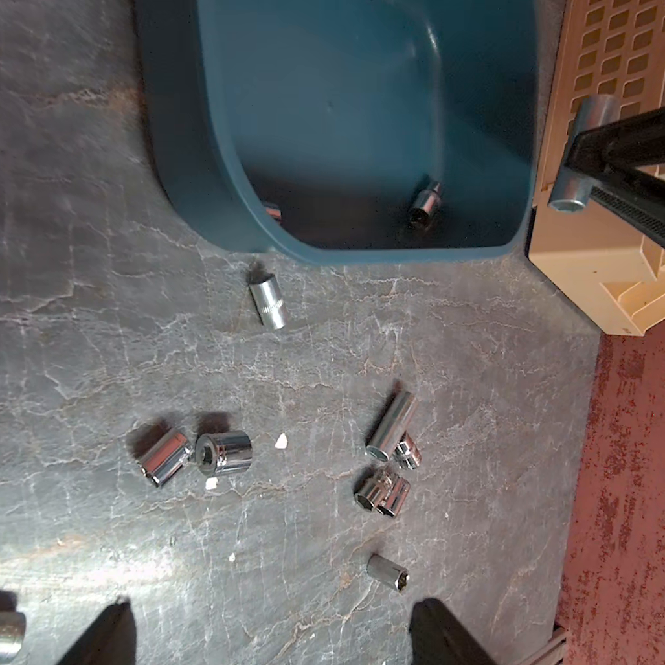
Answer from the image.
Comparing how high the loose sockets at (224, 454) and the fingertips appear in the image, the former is higher.
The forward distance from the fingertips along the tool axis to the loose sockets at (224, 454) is 0.10 m.
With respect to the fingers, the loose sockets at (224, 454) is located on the left.
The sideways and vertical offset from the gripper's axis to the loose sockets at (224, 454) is 0.02 m left and 0.03 m down.
